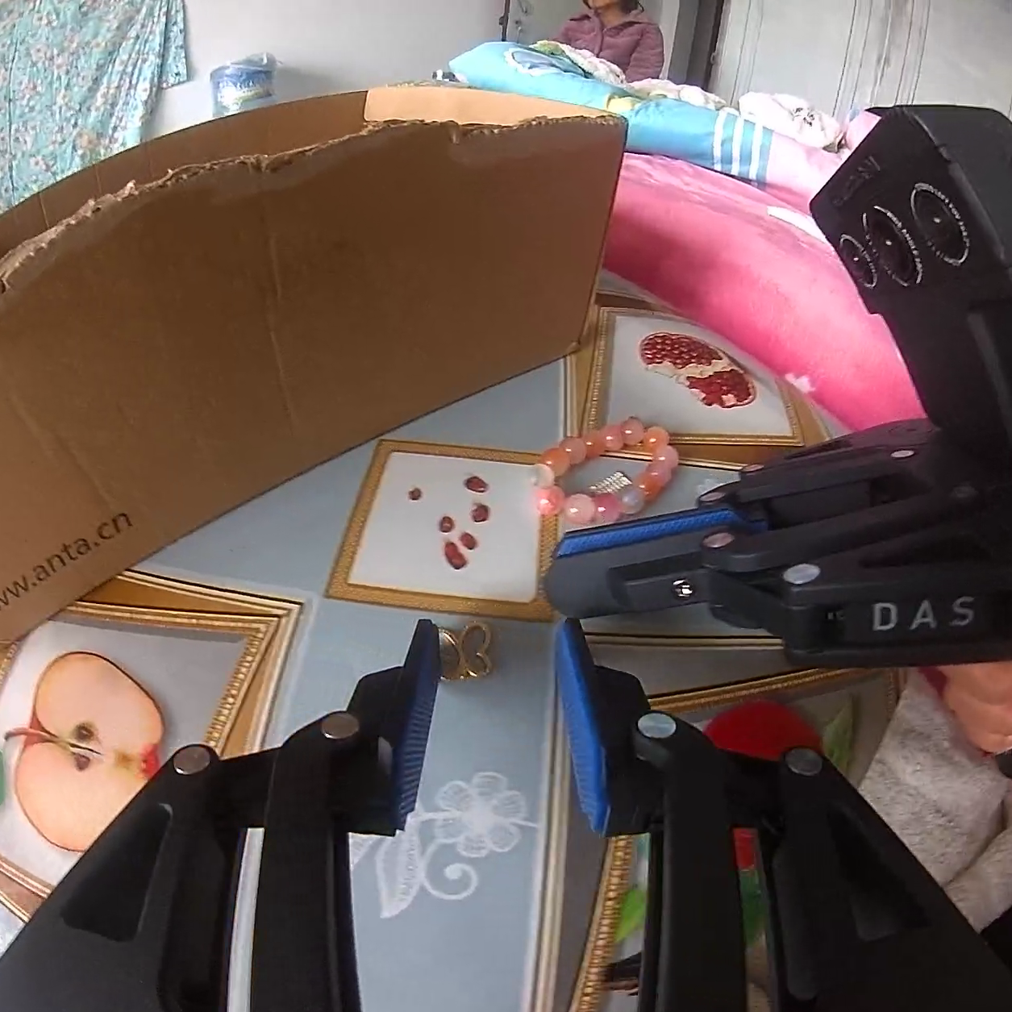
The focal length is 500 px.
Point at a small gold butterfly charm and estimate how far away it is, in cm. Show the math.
Pixel: (466, 651)
Edges: (464, 626), (468, 678)
Apparent size = sqrt((468 - 464)**2 + (678 - 626)**2) = 52 px
Actual size ~ 1.5 cm
Depth = focal length * actual size / apparent size = 500 * 1.5 / 52 = 14.4 cm
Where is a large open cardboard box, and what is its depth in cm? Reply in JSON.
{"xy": [238, 323], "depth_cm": 11.8}
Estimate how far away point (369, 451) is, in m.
0.177
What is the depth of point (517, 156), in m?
0.131
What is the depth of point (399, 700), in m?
0.086
